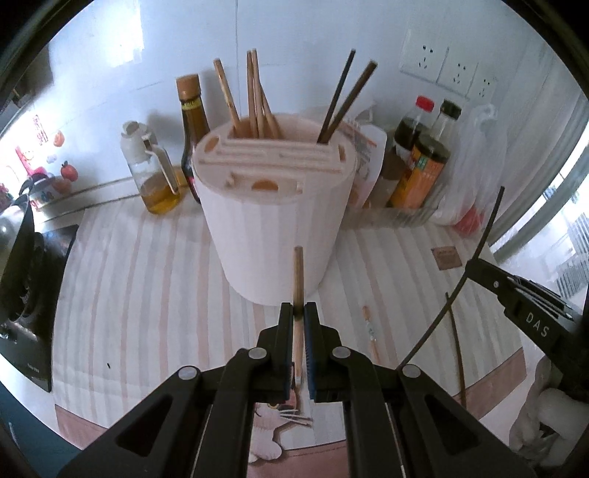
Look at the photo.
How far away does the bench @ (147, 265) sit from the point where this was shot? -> The camera is separated from the bench @ (147, 265) by 0.327 m.
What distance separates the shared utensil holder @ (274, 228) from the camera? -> The shared utensil holder @ (274, 228) is at a depth of 0.165 m.
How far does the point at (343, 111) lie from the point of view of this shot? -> The point at (343, 111) lies at roughly 0.161 m from the camera.
